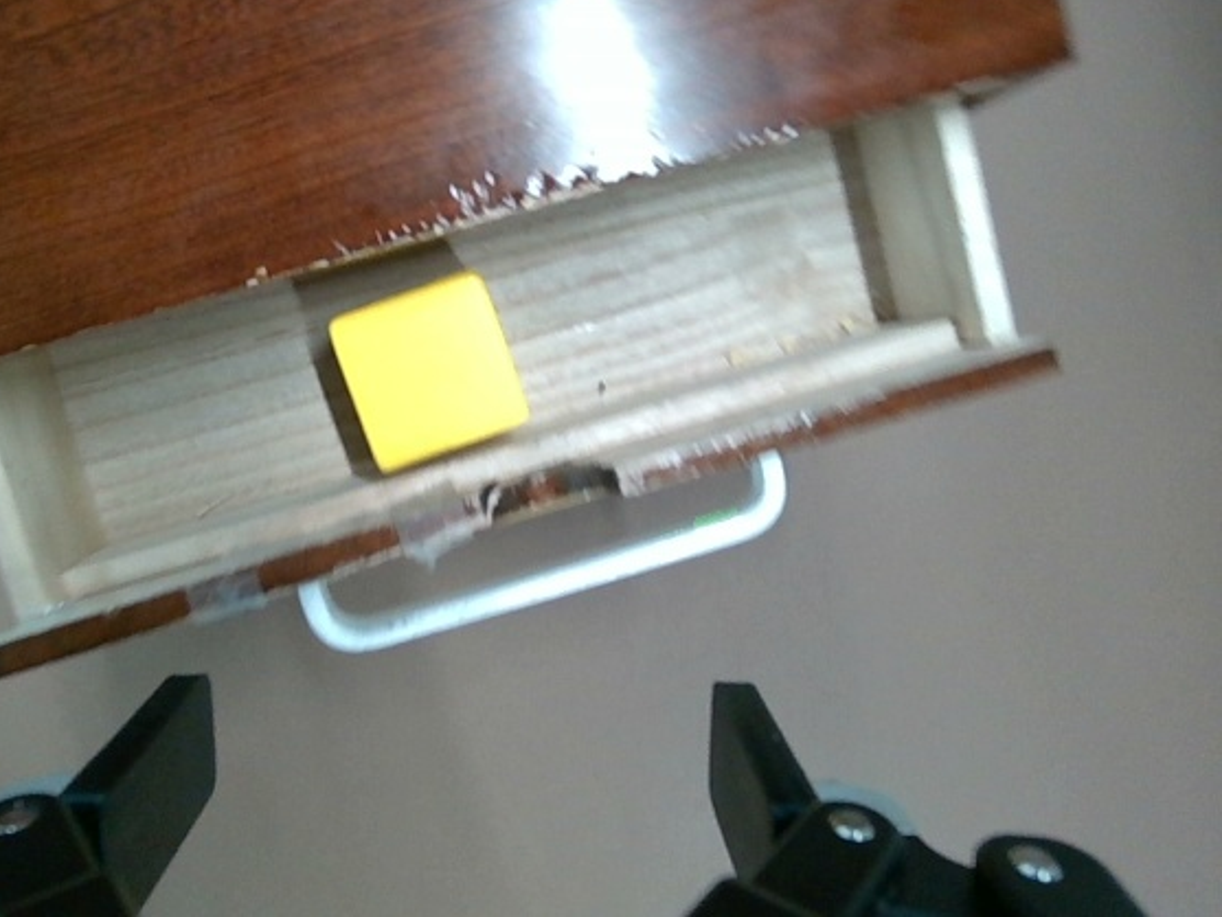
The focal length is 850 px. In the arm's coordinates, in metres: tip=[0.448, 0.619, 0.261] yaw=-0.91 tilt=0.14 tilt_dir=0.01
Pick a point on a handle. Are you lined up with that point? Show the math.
Handle: pixel (545, 578)
Where the gripper would land: (454, 512)
Error right in the picture ≈ 0.028 m
Error up in the picture ≈ -0.003 m
Picture right, in the arm's axes = (cos(yaw), sin(yaw)) = (cos(-0.91), sin(-0.91)) = (0.614, -0.790)
Picture up, in the arm's axes = (-sin(yaw), cos(yaw)) = (0.790, 0.614)
Move = error right · picture right + error up · picture up = 0.028 · (0.614, -0.790) + (-0.003) · (0.790, 0.614) = (0.015, -0.024) m
Target = tip + move = (0.448, 0.619) + (0.015, -0.024) = (0.463, 0.595) m
Length of the move = √(0.015² + (-0.024)²) = 0.028 m
Lined up (within 0.02 m)? 0.028 ≥ 0.02, so no
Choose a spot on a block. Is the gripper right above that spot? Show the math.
Block: pixel (431, 371)
Where the gripper would land: (454, 512)
Error right in the picture ≈ -0.008 m
Error up in the picture ≈ 0.066 m
Picture right, in the arm's axes = (cos(yaw), sin(yaw)) = (cos(-0.91), sin(-0.91)) = (0.614, -0.790)
Picture up, in the arm's axes = (-sin(yaw), cos(yaw)) = (0.790, 0.614)
Move = error right · picture right + error up · picture up = -0.008 · (0.614, -0.790) + 0.066 · (0.790, 0.614) = (0.047, 0.047) m
Target = tip + move = (0.448, 0.619) + (0.047, 0.047) = (0.495, 0.666) m
Length of the move = √(0.047² + 0.047²) = 0.066 m
Lined up (within 0.02 m)? 0.066 ≥ 0.02, so no
